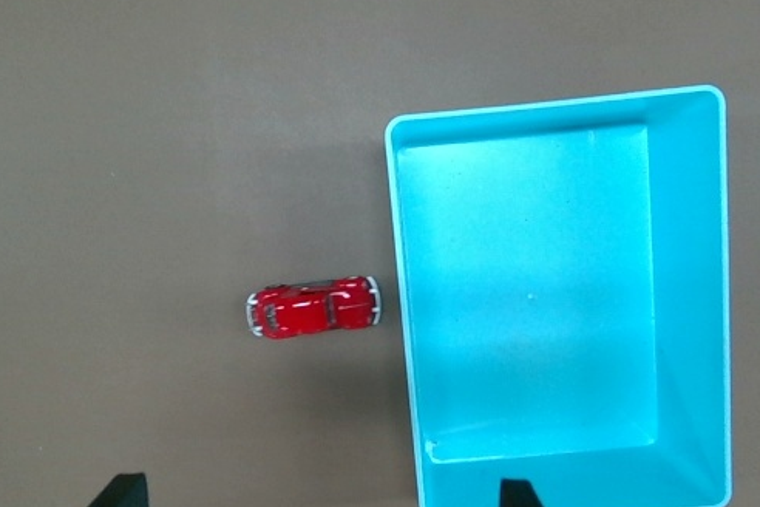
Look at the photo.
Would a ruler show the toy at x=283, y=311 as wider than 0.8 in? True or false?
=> True
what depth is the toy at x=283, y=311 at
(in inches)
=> 19.7
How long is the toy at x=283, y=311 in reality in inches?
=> 4.6
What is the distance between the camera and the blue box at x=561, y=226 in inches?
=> 20.7
